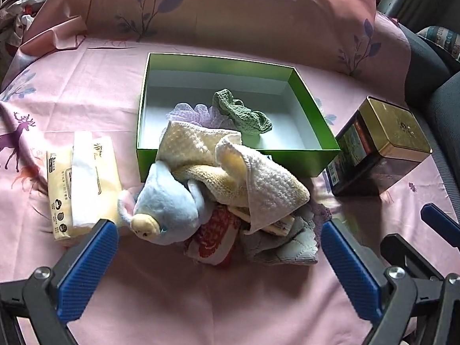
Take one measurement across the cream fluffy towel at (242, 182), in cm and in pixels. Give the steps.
True size ~ 15.1 cm
Endpoints: (168, 124), (285, 216)
Size in the image = sqrt((285 - 168)**2 + (216 - 124)**2) = 149 px
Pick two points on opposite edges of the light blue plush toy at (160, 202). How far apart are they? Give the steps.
True size ~ 6.5 cm
Endpoints: (144, 184), (191, 235)
Size in the image = sqrt((191 - 144)**2 + (235 - 184)**2) = 69 px
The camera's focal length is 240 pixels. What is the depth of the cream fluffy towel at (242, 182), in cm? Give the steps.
Distance from the camera = focal length * true size / size in the image = 240 * 15.1 / 149 = 24.3 cm
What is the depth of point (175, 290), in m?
0.236
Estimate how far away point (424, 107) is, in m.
0.697
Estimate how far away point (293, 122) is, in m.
0.432
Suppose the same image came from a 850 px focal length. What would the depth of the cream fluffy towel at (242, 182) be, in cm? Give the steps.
Distance from the camera = focal length * true size / size in the image = 850 * 15.1 / 149 = 86.1 cm
